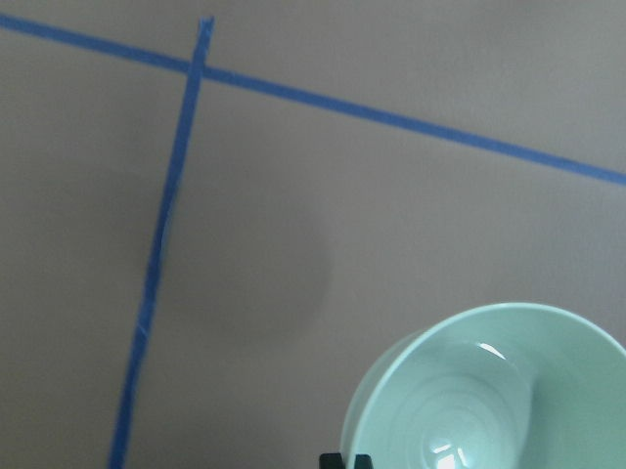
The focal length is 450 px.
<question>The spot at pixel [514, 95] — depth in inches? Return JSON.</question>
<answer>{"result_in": 14.4}</answer>
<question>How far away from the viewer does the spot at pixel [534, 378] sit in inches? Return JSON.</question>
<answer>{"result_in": 8.2}</answer>
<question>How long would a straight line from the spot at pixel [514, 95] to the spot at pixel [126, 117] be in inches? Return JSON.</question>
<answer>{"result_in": 11.7}</answer>
